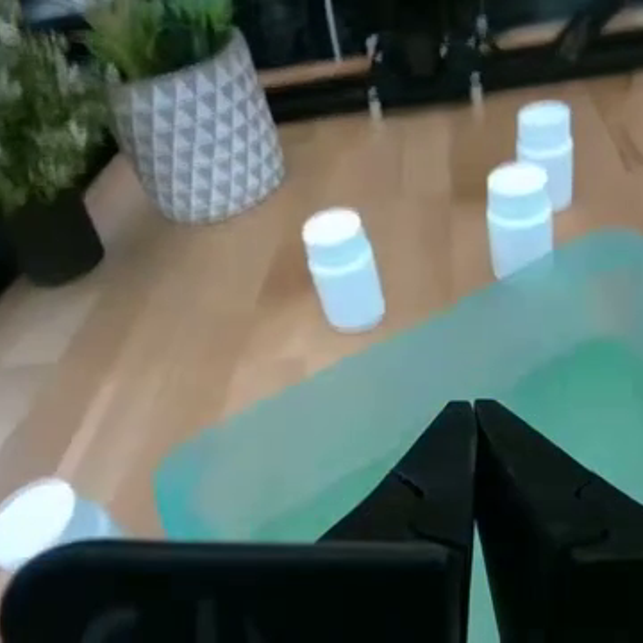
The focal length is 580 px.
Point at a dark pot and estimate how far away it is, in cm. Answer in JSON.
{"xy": [45, 240], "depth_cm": 43.6}
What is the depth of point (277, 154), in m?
0.522
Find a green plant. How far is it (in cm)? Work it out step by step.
Position in the image: (152, 36)
Edges: (86, 40), (229, 40)
Span in the image = 229 − 86 = 143 px
Physical span ≈ 10.1 cm
Depth = focal length × physical span / span in the image = 580 × 10.1 / 143 = 41.0 cm
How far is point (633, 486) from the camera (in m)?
0.264
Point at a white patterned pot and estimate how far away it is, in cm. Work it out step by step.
Position in the image: (195, 131)
Edges: (173, 74), (239, 211)
Span in the image = √((239 − 173)² + (211 − 74)²) = 152 px
Physical span ≈ 11.7 cm
Depth = focal length × physical span / span in the image = 580 × 11.7 / 152 = 44.6 cm
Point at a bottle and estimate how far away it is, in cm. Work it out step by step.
Position in the image: (338, 249)
Edges: (328, 209), (358, 331)
Span in the image = √((358 − 328)² + (331 − 209)²) = 126 px
Physical span ≈ 7.8 cm
Depth = focal length × physical span / span in the image = 580 × 7.8 / 126 = 35.9 cm
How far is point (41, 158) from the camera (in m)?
0.370
